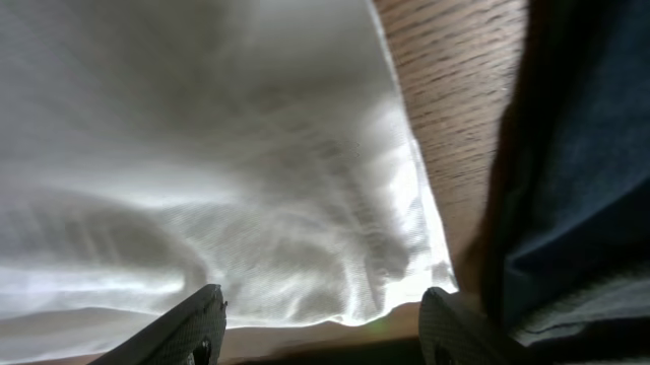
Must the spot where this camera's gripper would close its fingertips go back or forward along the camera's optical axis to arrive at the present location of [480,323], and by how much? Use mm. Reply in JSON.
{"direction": "back", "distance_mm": 26}

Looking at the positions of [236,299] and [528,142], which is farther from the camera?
[236,299]

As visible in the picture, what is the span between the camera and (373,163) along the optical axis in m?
0.089

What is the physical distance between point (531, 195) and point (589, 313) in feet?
0.188

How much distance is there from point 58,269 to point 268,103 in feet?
0.379

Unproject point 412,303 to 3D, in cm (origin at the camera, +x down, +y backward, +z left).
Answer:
(6.5, -17.3, -4.8)

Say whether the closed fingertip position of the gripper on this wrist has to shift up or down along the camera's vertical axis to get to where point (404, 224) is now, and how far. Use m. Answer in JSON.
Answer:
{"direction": "up", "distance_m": 0.021}

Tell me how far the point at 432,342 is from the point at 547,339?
0.238 ft

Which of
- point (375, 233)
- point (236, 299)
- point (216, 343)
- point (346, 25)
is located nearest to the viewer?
point (346, 25)

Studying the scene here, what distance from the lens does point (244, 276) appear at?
133mm

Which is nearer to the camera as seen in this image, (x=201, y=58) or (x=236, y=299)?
(x=201, y=58)

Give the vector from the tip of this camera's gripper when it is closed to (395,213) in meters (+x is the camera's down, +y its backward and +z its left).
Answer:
(-0.025, -0.010, -0.023)

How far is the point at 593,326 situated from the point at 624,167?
80mm

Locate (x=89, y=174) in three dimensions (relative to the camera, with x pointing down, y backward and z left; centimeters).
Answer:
(-0.2, -8.8, 6.3)

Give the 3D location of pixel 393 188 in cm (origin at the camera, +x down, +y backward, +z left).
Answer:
(0.2, -9.6, -2.1)

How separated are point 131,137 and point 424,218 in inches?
3.45

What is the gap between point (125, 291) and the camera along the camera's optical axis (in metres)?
0.140

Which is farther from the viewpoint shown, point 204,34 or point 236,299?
point 236,299

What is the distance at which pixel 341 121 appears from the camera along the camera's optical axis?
0.078 meters

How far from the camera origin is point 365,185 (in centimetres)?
9.5

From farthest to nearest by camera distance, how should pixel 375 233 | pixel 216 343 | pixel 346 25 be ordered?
pixel 375 233
pixel 216 343
pixel 346 25

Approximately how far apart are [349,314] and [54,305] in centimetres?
13.8

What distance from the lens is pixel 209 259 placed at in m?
0.123

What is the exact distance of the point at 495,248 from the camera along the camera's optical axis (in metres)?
0.121

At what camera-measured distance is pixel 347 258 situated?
0.406 feet

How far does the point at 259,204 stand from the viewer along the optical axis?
3.93 inches

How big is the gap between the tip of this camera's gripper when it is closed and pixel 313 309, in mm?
64
